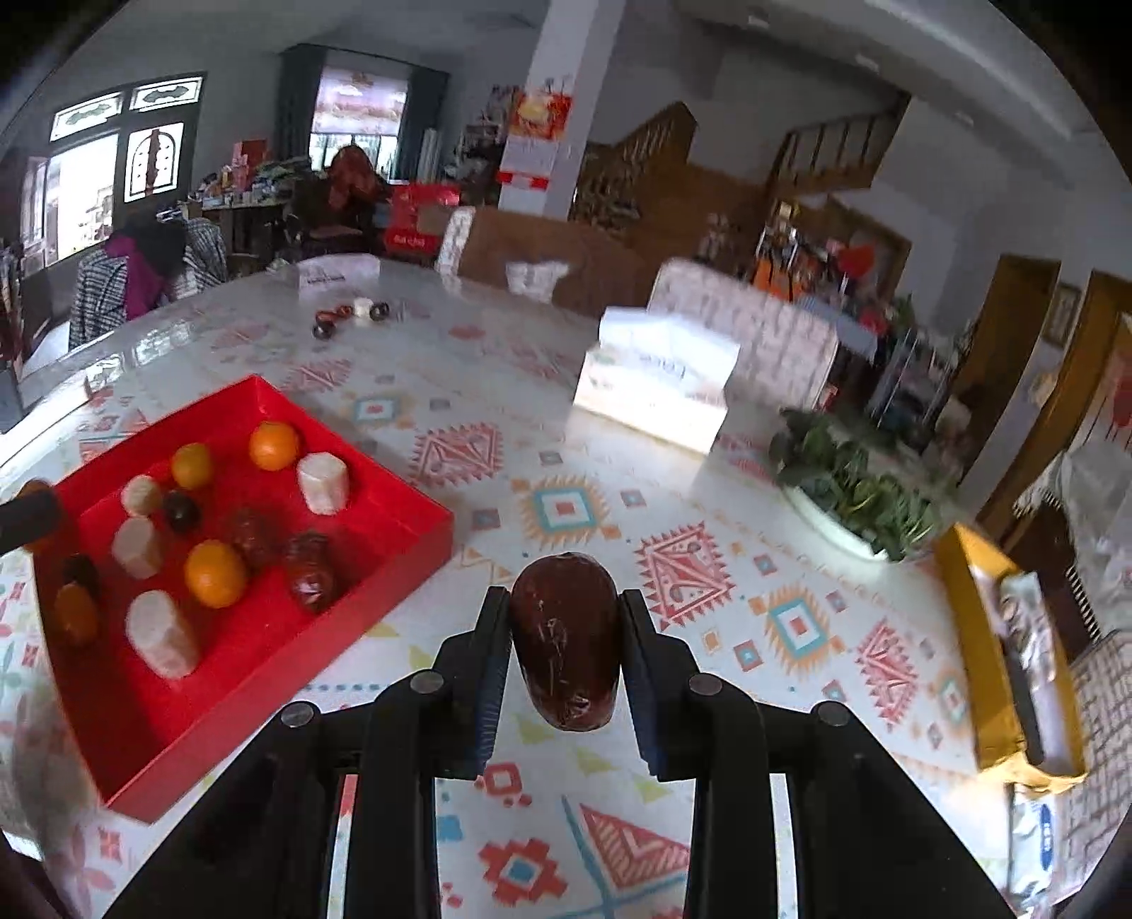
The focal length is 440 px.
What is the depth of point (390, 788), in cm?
4.9
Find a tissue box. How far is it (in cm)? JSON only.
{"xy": [654, 396], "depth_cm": 37.5}
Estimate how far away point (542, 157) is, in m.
1.986
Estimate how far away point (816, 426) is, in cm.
39.4
